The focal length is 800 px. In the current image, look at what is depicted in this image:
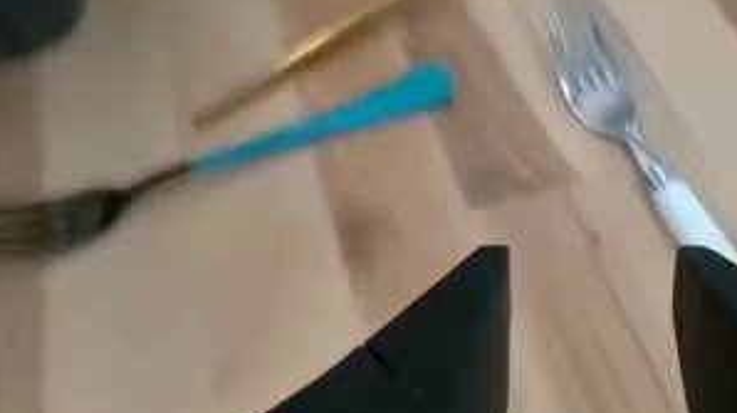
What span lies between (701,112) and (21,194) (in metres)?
0.239

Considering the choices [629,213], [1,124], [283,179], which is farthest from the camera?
[1,124]

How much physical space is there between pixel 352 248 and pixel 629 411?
0.326 feet

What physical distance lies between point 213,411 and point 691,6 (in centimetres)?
23.9

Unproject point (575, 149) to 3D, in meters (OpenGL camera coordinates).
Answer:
(0.074, 0.020, -0.279)

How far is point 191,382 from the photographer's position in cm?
24.5

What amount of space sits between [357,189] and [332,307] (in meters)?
0.045

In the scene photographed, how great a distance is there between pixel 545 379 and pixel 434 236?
0.196ft

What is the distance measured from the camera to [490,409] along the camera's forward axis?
9.4 centimetres

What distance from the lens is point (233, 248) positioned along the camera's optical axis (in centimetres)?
27.0

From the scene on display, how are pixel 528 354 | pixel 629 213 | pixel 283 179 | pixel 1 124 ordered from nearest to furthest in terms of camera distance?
pixel 528 354
pixel 629 213
pixel 283 179
pixel 1 124

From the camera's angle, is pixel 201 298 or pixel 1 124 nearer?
pixel 201 298

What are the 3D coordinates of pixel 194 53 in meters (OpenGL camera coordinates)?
(-0.066, 0.060, -0.326)

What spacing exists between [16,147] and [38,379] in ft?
0.305

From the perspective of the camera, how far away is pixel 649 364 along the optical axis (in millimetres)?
229

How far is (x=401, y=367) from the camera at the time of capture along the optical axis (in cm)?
7.2

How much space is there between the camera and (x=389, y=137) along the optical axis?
11.45 inches

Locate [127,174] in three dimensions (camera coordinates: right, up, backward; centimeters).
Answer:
(-8.0, 1.2, -29.3)

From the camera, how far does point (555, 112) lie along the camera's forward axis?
0.951 feet

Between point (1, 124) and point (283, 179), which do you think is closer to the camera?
point (283, 179)

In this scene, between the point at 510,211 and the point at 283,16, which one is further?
the point at 283,16

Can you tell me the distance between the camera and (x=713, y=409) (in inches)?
3.48

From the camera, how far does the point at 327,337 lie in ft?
0.813
